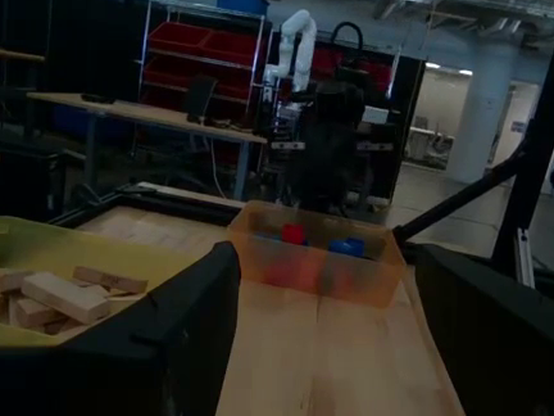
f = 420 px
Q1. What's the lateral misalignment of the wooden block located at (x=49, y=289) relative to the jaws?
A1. left 229 mm

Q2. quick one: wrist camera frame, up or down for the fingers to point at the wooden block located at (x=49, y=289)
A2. down

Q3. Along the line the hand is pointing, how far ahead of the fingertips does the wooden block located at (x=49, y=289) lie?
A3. 217 mm

